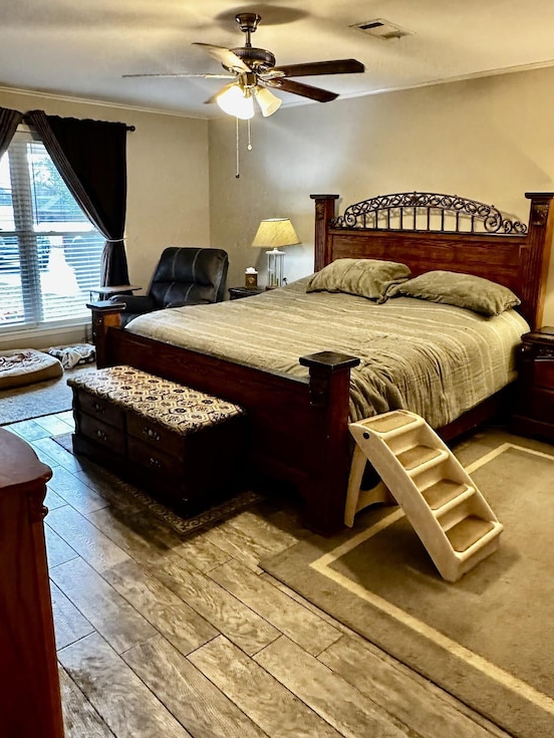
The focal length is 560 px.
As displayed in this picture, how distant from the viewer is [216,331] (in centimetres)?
336

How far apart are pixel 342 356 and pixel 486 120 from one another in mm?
2693

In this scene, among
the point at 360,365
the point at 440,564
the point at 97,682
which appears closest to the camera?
the point at 97,682

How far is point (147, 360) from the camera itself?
3.54m

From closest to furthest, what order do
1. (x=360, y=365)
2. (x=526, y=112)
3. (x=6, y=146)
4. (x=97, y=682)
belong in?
(x=97, y=682), (x=360, y=365), (x=526, y=112), (x=6, y=146)

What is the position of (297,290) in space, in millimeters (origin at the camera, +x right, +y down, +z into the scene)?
(176, -666, 4749)

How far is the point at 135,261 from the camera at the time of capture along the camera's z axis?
6.02m

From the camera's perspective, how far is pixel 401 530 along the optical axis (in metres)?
2.65

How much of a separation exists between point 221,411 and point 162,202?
395cm

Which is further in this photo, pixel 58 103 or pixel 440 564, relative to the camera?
pixel 58 103

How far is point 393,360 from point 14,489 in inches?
80.5

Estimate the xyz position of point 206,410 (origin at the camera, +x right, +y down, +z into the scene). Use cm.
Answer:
(-35, 20, 281)

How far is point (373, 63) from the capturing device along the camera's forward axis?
12.4ft

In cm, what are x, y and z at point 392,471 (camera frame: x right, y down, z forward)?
(49, 43, 237)

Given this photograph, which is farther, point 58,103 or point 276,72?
point 58,103

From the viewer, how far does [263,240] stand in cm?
527

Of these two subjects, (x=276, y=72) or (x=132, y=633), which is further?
(x=276, y=72)

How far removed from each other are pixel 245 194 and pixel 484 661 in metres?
5.11

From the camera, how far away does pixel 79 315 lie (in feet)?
19.1

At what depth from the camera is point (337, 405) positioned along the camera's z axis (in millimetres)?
2437

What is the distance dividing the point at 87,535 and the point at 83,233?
3.87m

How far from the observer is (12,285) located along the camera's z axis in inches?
208

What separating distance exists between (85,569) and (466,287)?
289 centimetres
